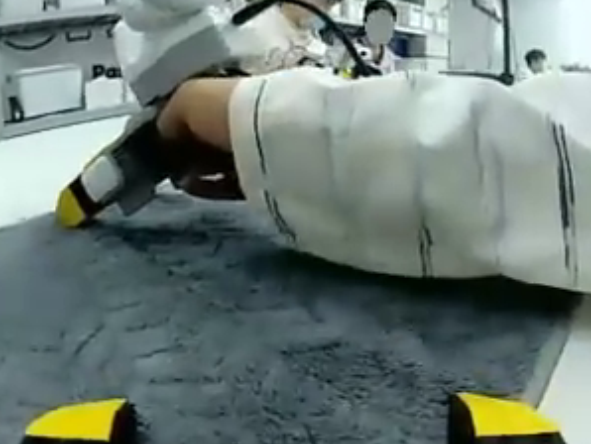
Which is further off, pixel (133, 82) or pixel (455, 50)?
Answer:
pixel (455, 50)
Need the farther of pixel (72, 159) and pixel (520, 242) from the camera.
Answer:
pixel (72, 159)
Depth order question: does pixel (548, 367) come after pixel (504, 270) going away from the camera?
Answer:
no
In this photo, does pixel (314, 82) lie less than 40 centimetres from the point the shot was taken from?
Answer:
yes
